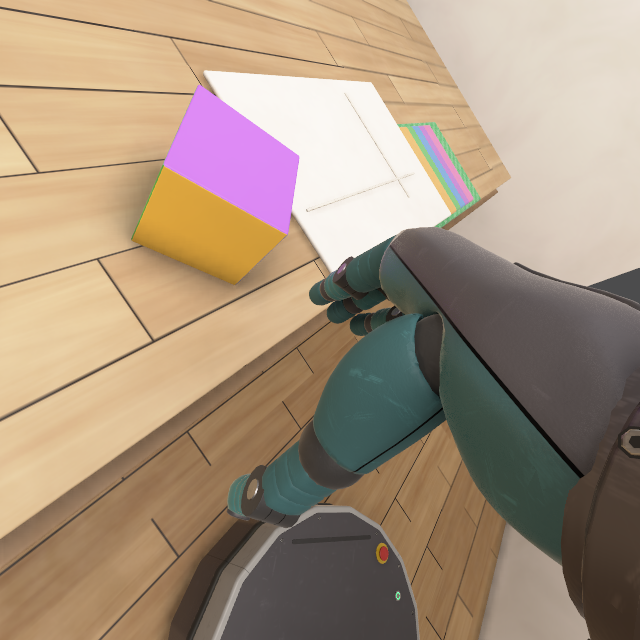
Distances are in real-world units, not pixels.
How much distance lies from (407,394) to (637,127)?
6.161 ft

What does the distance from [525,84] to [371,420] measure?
1905 millimetres

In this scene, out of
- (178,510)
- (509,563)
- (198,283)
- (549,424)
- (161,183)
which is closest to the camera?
(549,424)

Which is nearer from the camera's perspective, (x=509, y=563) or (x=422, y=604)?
(x=422, y=604)

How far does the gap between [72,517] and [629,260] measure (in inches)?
84.76

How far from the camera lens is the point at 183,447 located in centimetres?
96.0

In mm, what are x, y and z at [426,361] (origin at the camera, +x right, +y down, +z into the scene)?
(25, 10, 80)

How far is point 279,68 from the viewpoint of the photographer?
21.50 inches

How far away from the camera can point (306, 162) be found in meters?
0.484

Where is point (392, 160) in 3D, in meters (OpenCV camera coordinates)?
(0.136, -0.299, 0.644)

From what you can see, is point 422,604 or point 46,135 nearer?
point 46,135

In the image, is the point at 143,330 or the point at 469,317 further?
the point at 143,330

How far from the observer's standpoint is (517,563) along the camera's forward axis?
5.102ft

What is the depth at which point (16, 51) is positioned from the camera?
29.6 centimetres

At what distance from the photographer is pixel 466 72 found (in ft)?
5.079

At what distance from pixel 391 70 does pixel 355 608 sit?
1337 millimetres

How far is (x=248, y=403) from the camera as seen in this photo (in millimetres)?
1126

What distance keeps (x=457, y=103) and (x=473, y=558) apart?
72.45 inches

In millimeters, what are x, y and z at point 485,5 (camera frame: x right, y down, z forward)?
(683, -1297, 1418)

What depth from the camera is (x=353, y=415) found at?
0.088 metres

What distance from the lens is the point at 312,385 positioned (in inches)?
51.71

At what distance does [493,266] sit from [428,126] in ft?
3.029

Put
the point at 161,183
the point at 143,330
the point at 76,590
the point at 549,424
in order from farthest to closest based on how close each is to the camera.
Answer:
the point at 76,590 > the point at 143,330 > the point at 161,183 > the point at 549,424
